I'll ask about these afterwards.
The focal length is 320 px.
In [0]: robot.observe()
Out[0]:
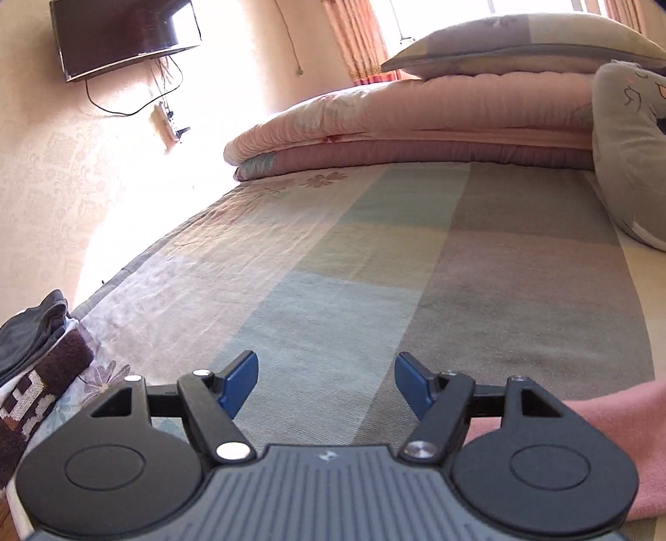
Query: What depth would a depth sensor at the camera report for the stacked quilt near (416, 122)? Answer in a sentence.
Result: It's about 22.7 inches away.
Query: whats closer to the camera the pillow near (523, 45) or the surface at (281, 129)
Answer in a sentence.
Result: I'd say the pillow near (523, 45).
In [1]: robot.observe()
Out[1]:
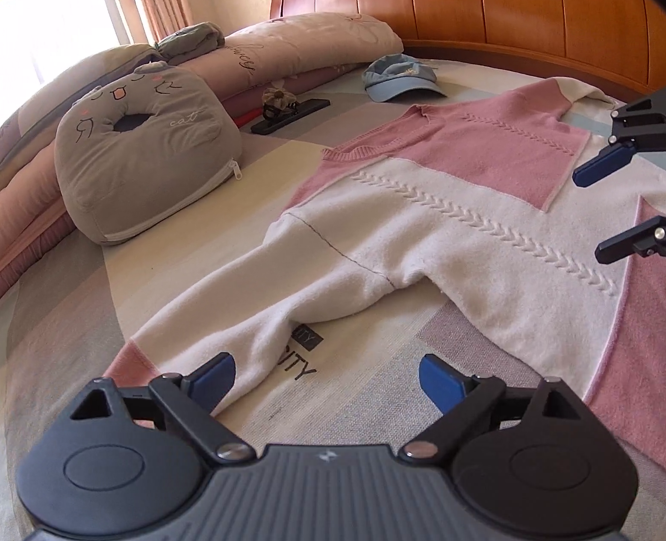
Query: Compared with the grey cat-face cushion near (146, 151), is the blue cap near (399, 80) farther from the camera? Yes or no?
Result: yes
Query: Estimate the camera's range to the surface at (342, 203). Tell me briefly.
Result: Depth: 11.5 inches.
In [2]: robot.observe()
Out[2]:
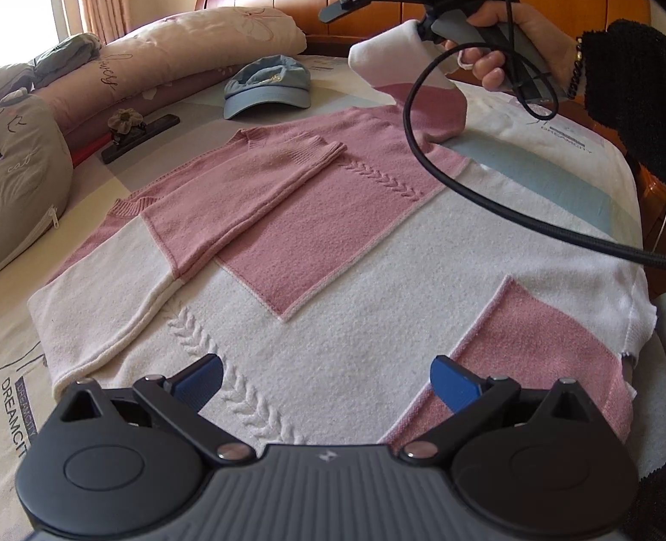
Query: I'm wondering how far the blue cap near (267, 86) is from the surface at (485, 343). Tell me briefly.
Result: Around 20.5 inches.
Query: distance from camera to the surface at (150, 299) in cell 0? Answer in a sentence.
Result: Its depth is about 18.6 inches.
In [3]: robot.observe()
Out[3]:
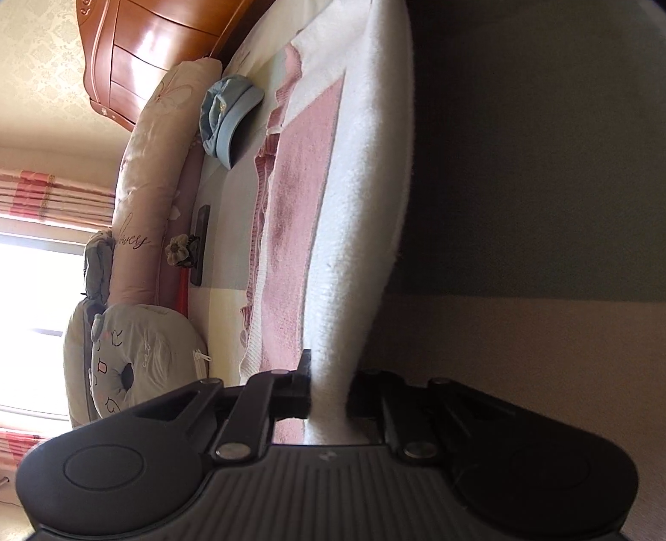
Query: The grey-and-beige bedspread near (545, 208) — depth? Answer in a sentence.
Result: The depth is 4.6 inches.
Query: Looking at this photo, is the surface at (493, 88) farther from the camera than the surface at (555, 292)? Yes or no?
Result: yes
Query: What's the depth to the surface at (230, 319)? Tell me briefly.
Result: 16.5 inches or so.
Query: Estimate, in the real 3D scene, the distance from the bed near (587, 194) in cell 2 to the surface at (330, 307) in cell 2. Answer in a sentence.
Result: The distance is about 14.7 inches.
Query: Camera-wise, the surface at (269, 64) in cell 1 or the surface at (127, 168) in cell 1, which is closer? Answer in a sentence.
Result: The surface at (127, 168) in cell 1 is closer to the camera.
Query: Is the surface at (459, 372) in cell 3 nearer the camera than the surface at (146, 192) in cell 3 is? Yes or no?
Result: yes
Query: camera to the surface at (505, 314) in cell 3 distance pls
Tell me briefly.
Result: Maybe 5.0 inches.
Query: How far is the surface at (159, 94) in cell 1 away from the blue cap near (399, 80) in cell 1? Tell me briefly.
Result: Looks like 17.9 inches.
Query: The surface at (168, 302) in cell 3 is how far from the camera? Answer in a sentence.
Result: It's 26.9 inches away.
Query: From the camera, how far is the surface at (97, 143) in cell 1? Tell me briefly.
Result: About 14.7 inches.
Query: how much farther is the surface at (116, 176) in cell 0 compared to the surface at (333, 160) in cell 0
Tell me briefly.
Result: Roughly 11.5 inches farther from the camera.
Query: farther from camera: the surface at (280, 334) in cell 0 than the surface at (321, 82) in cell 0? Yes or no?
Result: no
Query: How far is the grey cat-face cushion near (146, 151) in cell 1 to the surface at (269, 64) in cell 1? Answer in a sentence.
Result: That's roughly 15.8 inches.
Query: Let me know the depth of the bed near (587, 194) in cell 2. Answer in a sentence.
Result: The camera is 12.2 inches from the bed near (587, 194) in cell 2.
